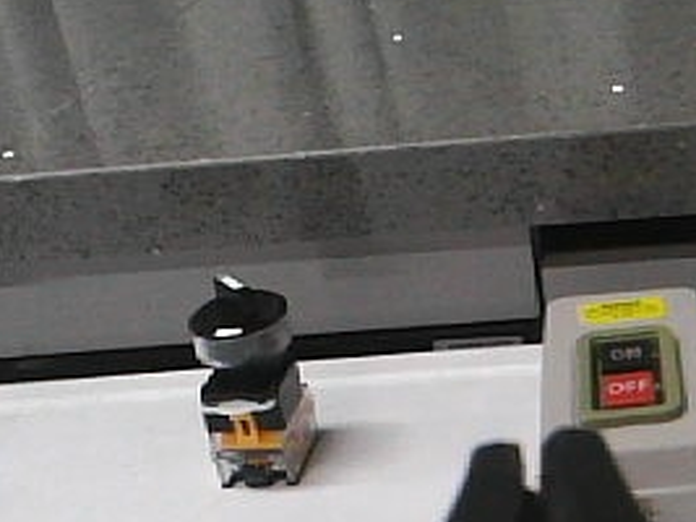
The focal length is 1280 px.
Please report the distance between the lens and the surface at column 647, row 220. Answer in millimetres. No need to be exact. Return JSON.
Answer: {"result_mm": 536}
What's the depth of the surface at column 595, row 121 in this frame (millimetres)? No need to be exact. Return JSON.
Answer: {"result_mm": 497}
What's the spatial distance between the surface at column 269, row 361 and the surface at column 595, row 121 (millimetres)? No need to be exact. Return JSON.
Answer: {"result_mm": 157}
Less than 1300 mm between the lens and the surface at column 95, row 311? Return JSON.
Answer: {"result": true}
What depth does the camera see the surface at column 327, row 121 at (millimetres)? No need to be exact. Return JSON.
Answer: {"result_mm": 548}
Distance from the surface at column 95, row 311 to the surface at column 694, row 520 (millimetres)? No need to be exact. Return JSON.
Answer: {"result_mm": 292}
Camera-to-surface at column 694, row 520 range (millimetres)? No need to be exact. Return JSON.
Answer: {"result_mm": 381}
What's the distance to the surface at column 269, row 361 from the camera position (millimetres)? No need to be exact. Return JSON.
Answer: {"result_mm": 463}
